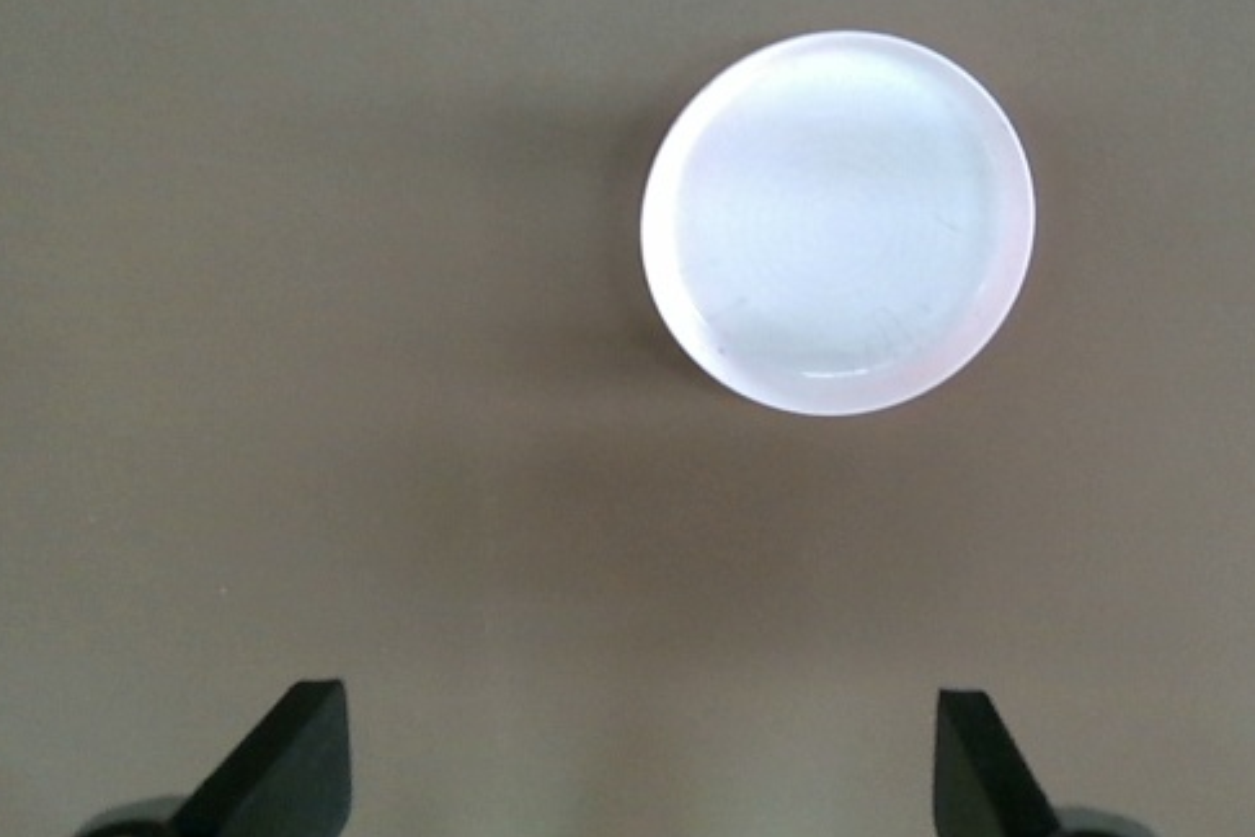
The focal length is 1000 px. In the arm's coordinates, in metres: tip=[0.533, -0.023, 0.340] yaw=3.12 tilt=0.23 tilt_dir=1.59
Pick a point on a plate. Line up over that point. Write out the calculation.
Plate: at (840, 213)
Spot straight below the gripper: (678, 237)
Gap right in the image ~ 0.078 m
Gap up in the image ~ 0.010 m
Image right, in the arm's axes = (cos(yaw), sin(yaw)) = (cos(3.12), sin(3.12)) = (-1.000, 0.022)
Image up, in the arm's axes = (-sin(yaw), cos(yaw)) = (-0.022, -1.000)
Move = gap right * image right + gap up * image up = 0.078 * (-1.000, 0.022) + 0.010 * (-0.022, -1.000) = (-0.078, -0.008) m
Goal = tip + move = (0.533, -0.023) + (-0.078, -0.008) = (0.455, -0.031) m
Distance to move = sqrt((-0.078)**2 + (-0.008)**2) = 0.078 m
Lined up already (within 0.02 m)? 0.078 >= 0.02, so no
